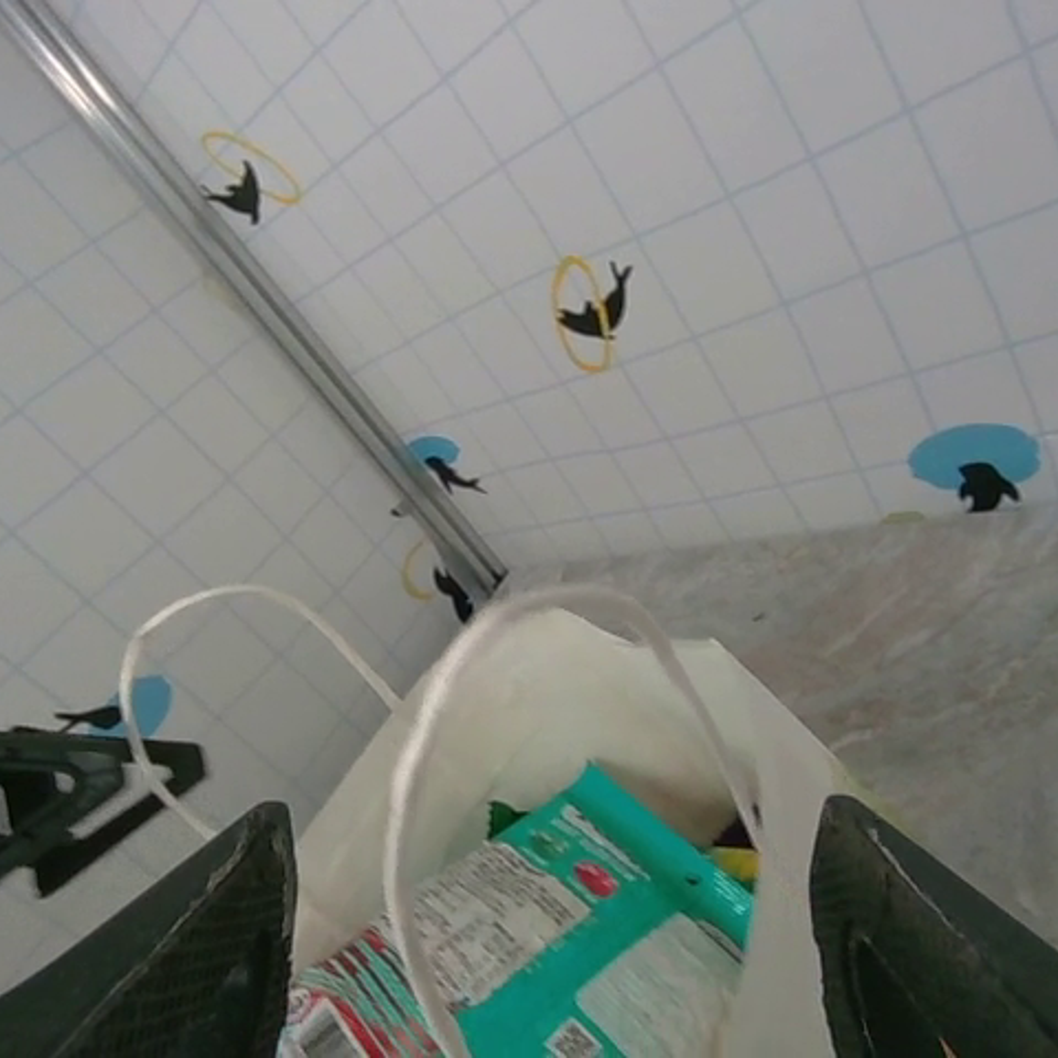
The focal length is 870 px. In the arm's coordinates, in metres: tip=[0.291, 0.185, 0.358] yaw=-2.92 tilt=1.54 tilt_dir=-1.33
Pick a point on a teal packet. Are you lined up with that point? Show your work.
Teal packet: pixel (598, 904)
Spot straight below the gripper: below the picture
Error right in the picture ≈ -0.087 m
Error up in the picture ≈ 0.133 m
Picture right, in the arm's axes = (cos(yaw), sin(yaw)) = (cos(-2.92), sin(-2.92)) = (-0.976, -0.220)
Picture up, in the arm's axes = (-sin(yaw), cos(yaw)) = (0.220, -0.976)
Move = error right * picture right + error up * picture up = -0.087 * (-0.976, -0.220) + 0.133 * (0.220, -0.976) = (0.114, -0.111) m
Goal = tip + move = (0.291, 0.185) + (0.114, -0.111) = (0.405, 0.074) m
Length of the move = sqrt(0.114^2 + (-0.111)^2) = 0.159 m
Lined up (within 0.02 m)? 0.159 >= 0.02, so no
